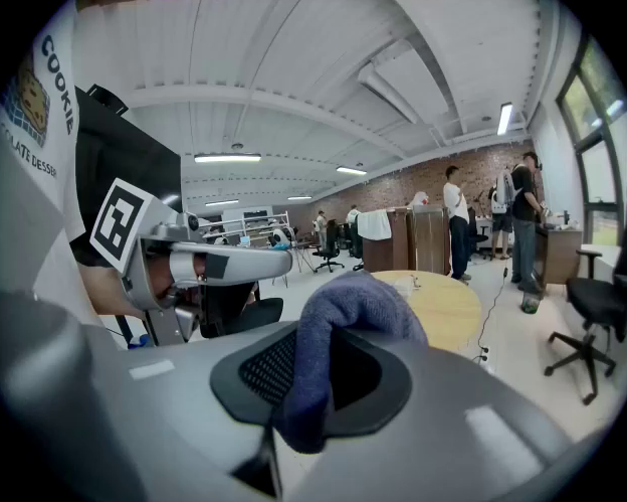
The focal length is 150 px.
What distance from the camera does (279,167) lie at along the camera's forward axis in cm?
382.2

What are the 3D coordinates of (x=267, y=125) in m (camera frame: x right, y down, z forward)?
(-0.788, -2.133, 2.065)

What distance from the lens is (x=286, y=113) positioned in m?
1.85

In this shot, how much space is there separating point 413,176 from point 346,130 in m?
2.58

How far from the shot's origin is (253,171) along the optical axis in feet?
12.30

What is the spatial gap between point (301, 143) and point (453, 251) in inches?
132.67

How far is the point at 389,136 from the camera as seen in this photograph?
8.830 ft

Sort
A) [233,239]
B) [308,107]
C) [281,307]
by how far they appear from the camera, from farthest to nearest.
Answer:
[233,239]
[308,107]
[281,307]

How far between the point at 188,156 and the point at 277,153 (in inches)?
76.02

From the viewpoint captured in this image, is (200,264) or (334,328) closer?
(334,328)

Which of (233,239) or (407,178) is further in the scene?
(233,239)

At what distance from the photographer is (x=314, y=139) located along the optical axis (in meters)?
2.74

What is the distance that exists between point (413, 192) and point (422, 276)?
166.04 inches

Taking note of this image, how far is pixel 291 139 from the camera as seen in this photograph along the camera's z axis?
2627mm

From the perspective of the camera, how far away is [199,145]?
2027 mm

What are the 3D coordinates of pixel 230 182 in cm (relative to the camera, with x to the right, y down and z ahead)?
(-252.2, -206.1, 402.0)

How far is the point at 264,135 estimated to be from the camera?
7.643ft

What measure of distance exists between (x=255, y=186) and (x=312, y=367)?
5450 millimetres

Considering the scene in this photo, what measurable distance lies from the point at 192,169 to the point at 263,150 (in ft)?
5.87

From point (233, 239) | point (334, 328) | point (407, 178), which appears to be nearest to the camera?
point (334, 328)

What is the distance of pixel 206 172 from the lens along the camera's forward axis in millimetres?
3085

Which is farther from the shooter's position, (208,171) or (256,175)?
(256,175)

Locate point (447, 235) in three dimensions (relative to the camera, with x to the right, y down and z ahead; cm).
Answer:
(168.2, -18.1, 151.5)
